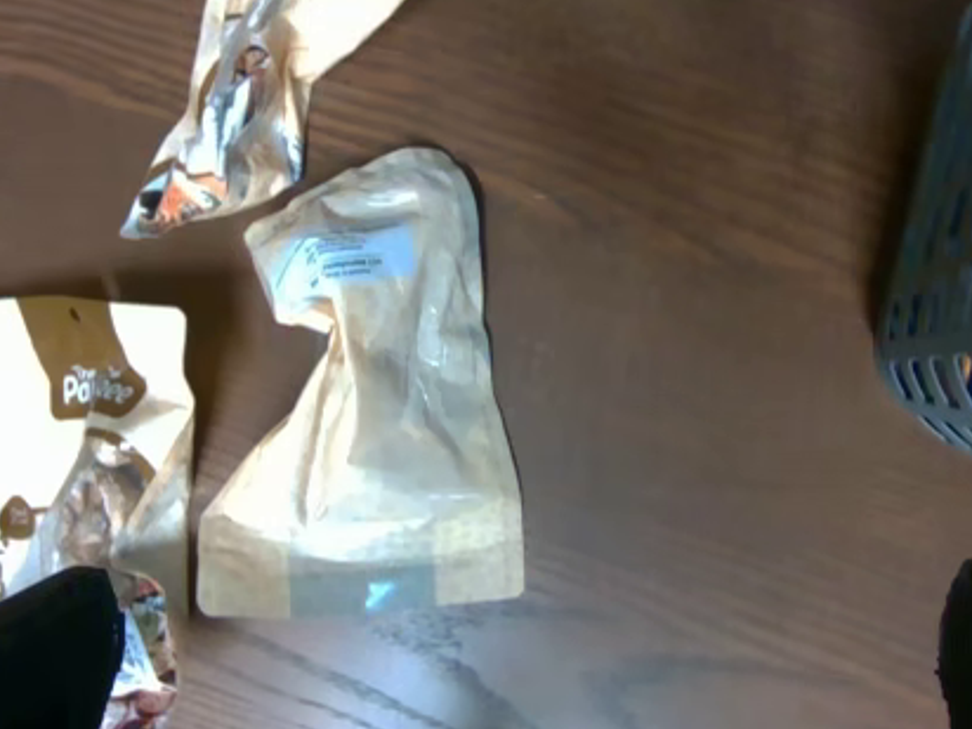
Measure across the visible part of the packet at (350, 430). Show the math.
True size ≈ 20.9 cm
Endpoints: (335, 177), (362, 611)
Apparent size = sqrt((362 - 335)^2 + (611 - 177)^2) = 435 px
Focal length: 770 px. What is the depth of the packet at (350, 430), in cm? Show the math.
Distance from the camera = focal length * true size / apparent size = 770 * 20.9 / 435 = 37.0 cm
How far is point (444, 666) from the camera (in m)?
0.381
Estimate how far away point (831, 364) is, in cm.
37.8
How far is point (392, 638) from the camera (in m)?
0.384
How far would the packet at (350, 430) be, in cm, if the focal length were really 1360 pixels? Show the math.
Distance from the camera = focal length * true size / apparent size = 1360 * 20.9 / 435 = 65.3 cm
